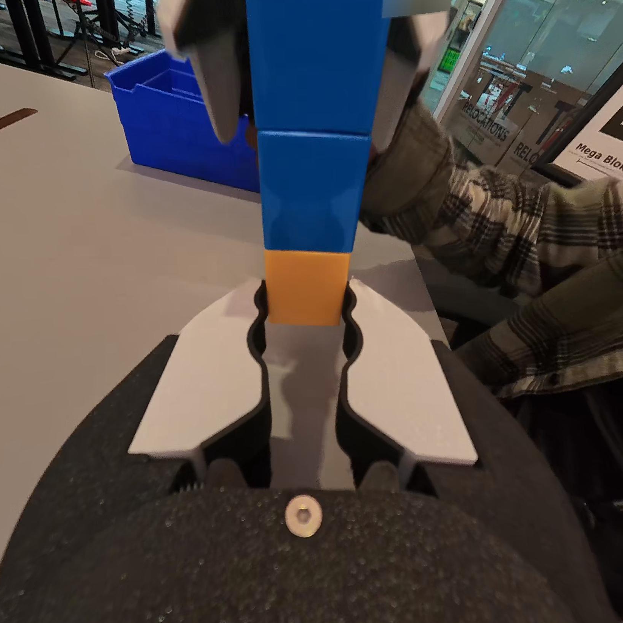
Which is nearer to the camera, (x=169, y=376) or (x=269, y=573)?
(x=269, y=573)

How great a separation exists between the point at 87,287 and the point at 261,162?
25.9cm

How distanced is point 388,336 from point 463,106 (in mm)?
4494

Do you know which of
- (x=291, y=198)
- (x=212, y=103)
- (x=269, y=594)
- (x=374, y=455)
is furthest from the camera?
(x=212, y=103)

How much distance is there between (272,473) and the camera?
208 mm

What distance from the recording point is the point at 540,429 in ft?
1.016

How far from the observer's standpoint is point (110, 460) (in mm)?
60

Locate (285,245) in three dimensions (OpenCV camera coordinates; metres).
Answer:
(-0.009, -0.023, 0.105)

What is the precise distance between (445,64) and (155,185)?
525.1cm

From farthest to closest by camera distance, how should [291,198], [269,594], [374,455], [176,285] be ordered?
1. [176,285]
2. [291,198]
3. [374,455]
4. [269,594]

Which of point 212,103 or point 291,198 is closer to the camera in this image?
point 291,198

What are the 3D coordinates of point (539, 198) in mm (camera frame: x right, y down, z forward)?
(245, -121, 330)

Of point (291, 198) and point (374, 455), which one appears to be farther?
point (291, 198)

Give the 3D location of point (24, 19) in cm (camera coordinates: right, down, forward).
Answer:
(-203.3, -207.1, 209.4)

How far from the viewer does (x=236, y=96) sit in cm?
14.3

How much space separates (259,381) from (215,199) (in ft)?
1.286

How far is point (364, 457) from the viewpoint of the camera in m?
0.073

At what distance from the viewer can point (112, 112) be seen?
511 millimetres

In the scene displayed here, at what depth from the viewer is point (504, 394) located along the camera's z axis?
367 millimetres

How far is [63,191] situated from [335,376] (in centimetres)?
36.7

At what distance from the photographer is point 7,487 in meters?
0.168

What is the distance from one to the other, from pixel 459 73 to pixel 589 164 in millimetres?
3809

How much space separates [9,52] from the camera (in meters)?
2.278
